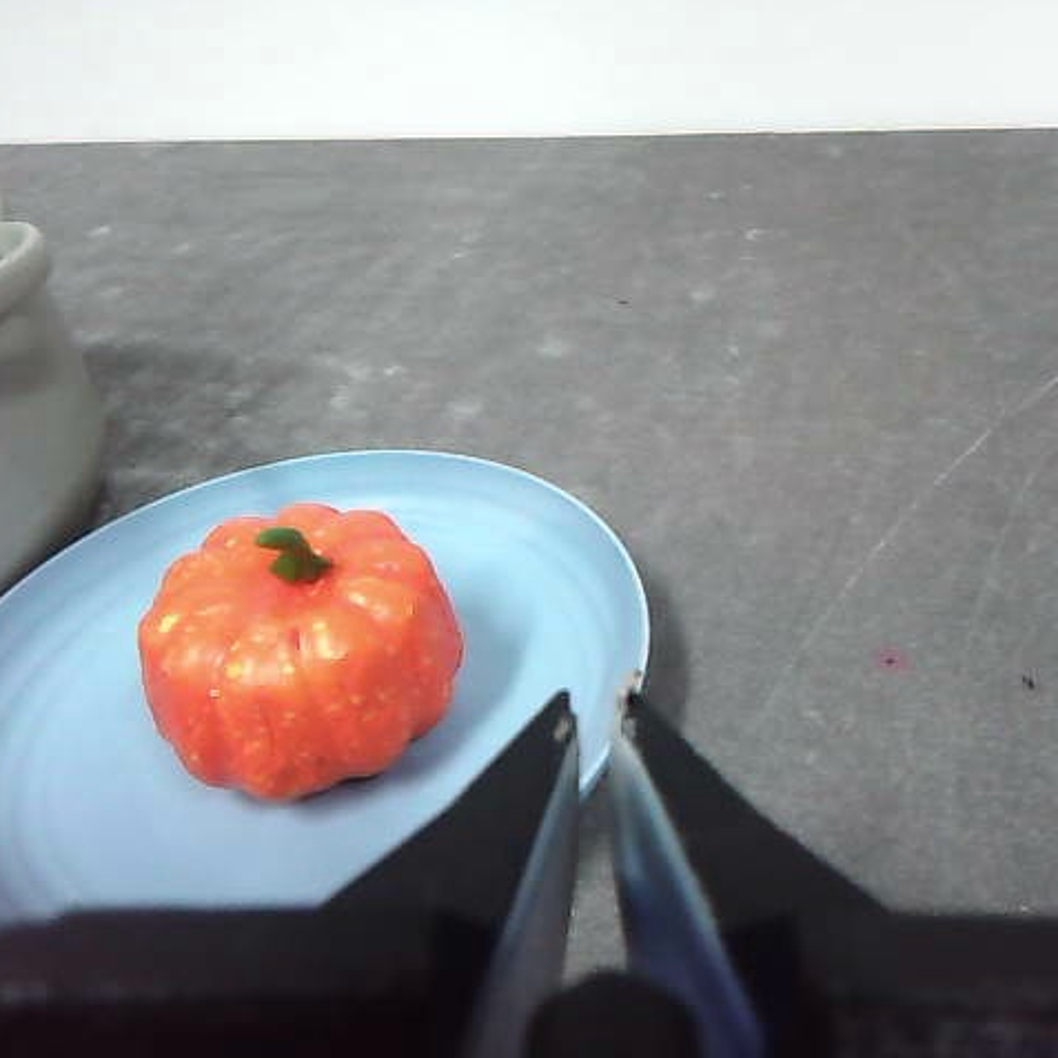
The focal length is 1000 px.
**Question:** Is the pixel column number of the pumpkin higher than that of the image's centre column?
**Answer:** no

**Question:** For someone being photographed and looking back at this camera, is the pumpkin on their left or right?
**Answer:** right

**Question:** The blue plate at x=23, y=746 sits toward which compass direction, east or west, if this photo was taken with the camera level and looking north?
**Answer:** west

